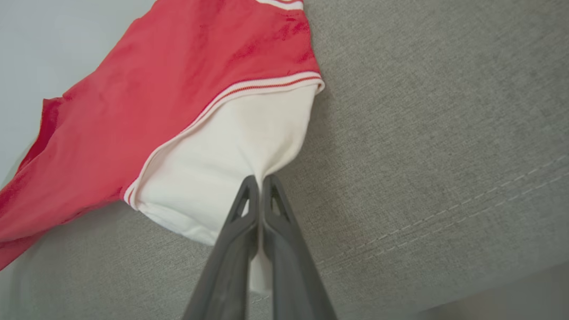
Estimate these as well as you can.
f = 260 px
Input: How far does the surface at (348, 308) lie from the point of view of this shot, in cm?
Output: approx. 14.2cm
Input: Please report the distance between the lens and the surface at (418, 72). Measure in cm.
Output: approx. 14.9cm
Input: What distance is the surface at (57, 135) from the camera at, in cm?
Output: approx. 30.7cm
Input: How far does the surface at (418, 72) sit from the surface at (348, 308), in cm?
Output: approx. 13.6cm
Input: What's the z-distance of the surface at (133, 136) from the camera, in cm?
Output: approx. 22.8cm
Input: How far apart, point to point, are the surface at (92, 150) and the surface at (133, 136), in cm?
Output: approx. 6.6cm
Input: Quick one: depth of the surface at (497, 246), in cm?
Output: approx. 12.5cm
